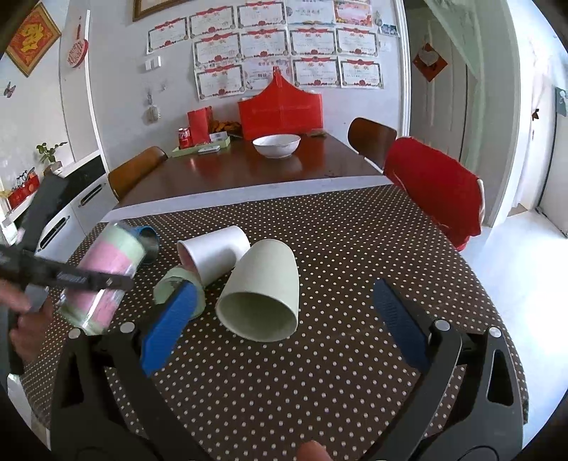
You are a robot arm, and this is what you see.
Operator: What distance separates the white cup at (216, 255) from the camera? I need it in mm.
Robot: Approximately 274 mm.
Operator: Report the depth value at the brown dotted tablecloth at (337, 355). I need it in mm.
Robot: Approximately 196 mm.
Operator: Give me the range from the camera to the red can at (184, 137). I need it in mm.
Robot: Approximately 1042 mm.
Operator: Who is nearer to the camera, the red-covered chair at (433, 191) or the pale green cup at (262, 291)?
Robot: The pale green cup.
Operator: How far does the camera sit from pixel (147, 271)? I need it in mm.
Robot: Approximately 321 mm.
